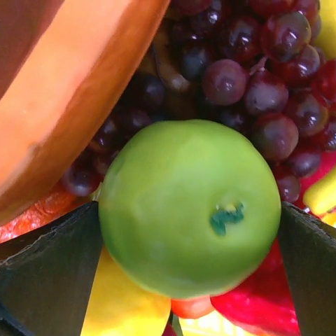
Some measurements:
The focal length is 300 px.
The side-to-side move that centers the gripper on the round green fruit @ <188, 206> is 0.2 cm to the right.
